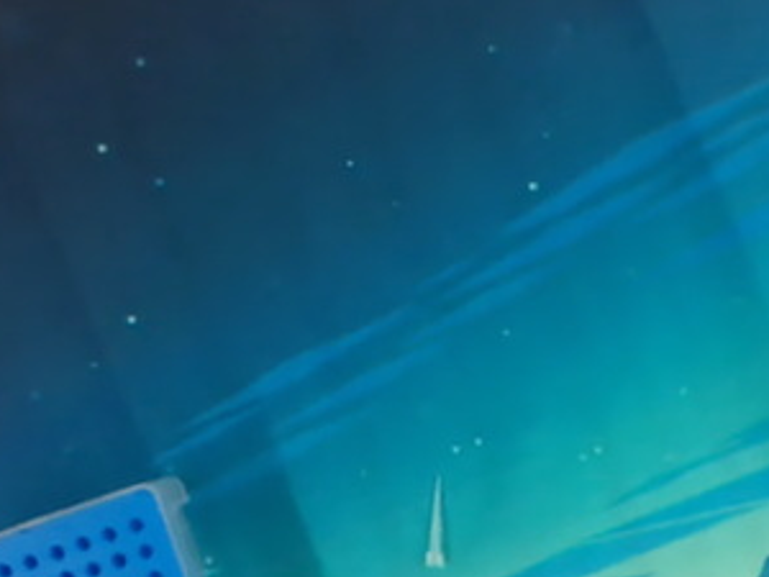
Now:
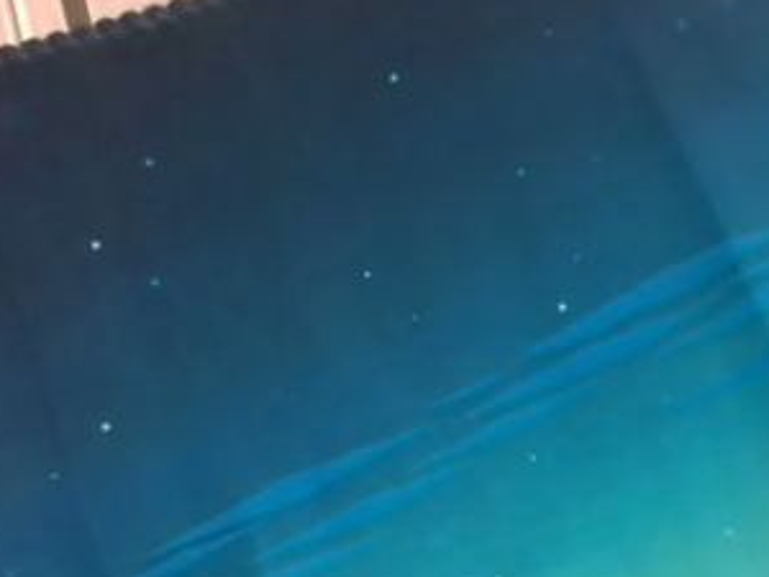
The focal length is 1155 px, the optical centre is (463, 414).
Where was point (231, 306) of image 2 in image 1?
[229, 202]
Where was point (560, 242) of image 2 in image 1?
[529, 121]
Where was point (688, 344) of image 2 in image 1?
[651, 217]
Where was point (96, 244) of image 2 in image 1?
[101, 147]
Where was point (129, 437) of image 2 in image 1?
[151, 327]
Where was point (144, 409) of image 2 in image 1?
[162, 301]
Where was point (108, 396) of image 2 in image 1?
[129, 291]
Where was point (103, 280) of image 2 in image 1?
[112, 183]
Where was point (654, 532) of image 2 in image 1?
[616, 393]
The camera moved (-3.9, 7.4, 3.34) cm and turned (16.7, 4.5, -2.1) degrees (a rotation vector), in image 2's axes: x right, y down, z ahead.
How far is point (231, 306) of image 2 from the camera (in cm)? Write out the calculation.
In image 1: (229, 202)
Lens distortion: small
Without the rotation = (229, 202) rotated by (-16.7, -4.5, 2.1) degrees = (137, 531)
Disparity in y = 531 − 306 = 225 px
Pixels from centre = 531 − 414 = 117 px
Depth = (focal length × move down − pixels from centre × move ahead) / disparity = (1155 × 7.4 − 117 × 3.34) / 225 = (8547 − 390.78) / 225 = 8156.22 / 225 = 36.2 cm
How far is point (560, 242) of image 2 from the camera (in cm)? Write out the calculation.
In image 1: (529, 121)
Lens distortion: small
Without the rotation = (529, 121) rotated by (-16.7, -4.5, 2.1) degrees = (441, 465)
Disparity in y = 465 − 242 = 223 px
Pixels from centre = 465 − 414 = 51 px
Depth = (focal length × move down − pixels from centre × move ahead) / disparity = (1155 × 7.4 − 51 × 3.34) / 223 = (8547 − 170.34) / 223 = 8376.66 / 223 = 37.6 cm
